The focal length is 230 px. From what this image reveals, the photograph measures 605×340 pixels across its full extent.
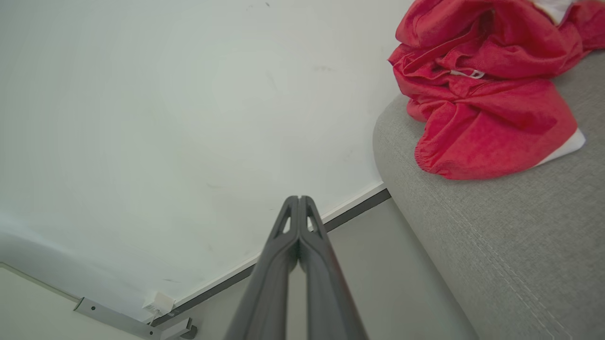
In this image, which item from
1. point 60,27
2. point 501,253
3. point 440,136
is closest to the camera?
point 501,253

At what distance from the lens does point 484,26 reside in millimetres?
209

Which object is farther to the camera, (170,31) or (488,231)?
(170,31)

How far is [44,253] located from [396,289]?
1176mm

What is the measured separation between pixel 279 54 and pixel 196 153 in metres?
0.319

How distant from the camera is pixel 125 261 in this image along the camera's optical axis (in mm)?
818

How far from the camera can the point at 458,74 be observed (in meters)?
0.219

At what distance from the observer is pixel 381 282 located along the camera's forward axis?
55.9 cm

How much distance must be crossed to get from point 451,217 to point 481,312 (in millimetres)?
87

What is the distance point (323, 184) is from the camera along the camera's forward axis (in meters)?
0.674

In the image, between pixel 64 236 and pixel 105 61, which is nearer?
pixel 105 61

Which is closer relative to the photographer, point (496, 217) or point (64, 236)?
point (496, 217)

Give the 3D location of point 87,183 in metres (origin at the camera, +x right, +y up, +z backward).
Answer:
(-0.604, 0.015, -0.634)

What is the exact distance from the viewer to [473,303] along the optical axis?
0.205m

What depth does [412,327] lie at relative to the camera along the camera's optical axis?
17.95 inches

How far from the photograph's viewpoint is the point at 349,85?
523 millimetres

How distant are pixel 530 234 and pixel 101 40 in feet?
2.394

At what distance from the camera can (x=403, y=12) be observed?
44.6 centimetres

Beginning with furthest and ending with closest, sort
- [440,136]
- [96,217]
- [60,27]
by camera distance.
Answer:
1. [96,217]
2. [60,27]
3. [440,136]

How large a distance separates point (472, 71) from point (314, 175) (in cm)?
46.9

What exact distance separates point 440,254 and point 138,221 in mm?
812

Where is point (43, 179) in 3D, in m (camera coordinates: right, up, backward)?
(-0.729, 0.027, -0.619)

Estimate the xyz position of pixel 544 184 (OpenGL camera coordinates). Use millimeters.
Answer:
(187, 3, -165)
